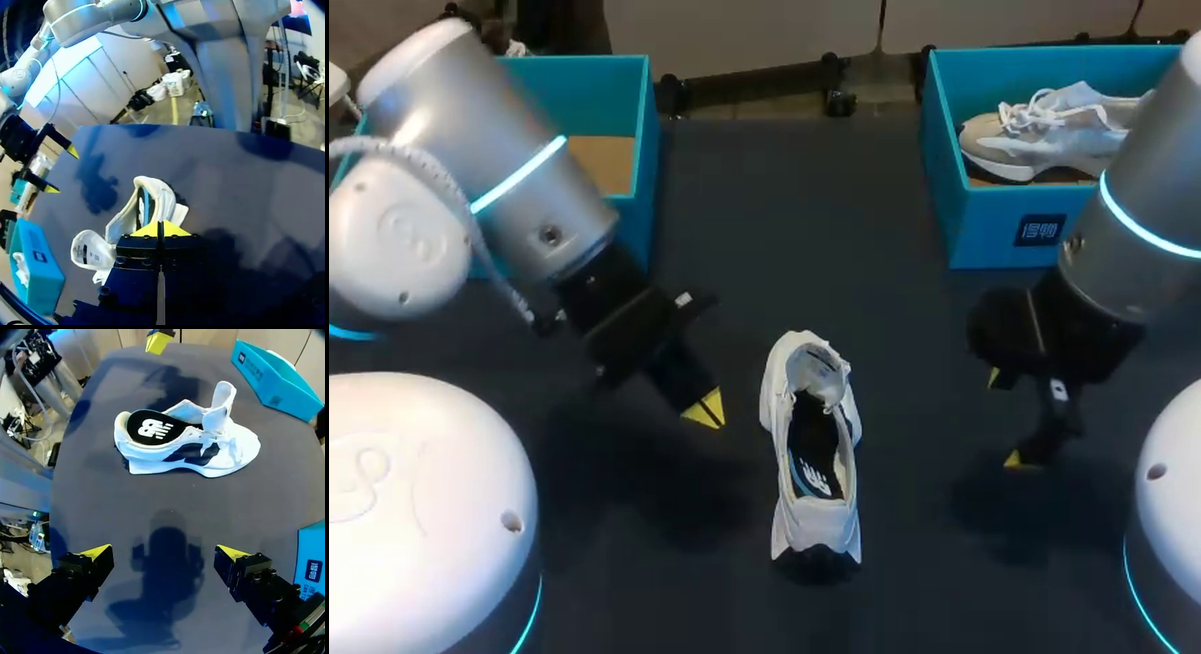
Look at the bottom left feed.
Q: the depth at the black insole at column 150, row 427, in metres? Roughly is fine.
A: The black insole at column 150, row 427 sits about 0.21 m away.
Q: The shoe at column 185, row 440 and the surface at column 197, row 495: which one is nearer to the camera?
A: The shoe at column 185, row 440 is closest.
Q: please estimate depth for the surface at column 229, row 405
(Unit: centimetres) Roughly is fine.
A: The camera is 13 cm from the surface at column 229, row 405.
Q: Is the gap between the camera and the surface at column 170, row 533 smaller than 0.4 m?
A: Yep
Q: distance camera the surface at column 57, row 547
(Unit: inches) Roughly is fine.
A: It's 10 in away.
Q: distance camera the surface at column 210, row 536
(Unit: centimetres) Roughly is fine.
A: Somewhere near 25 cm.
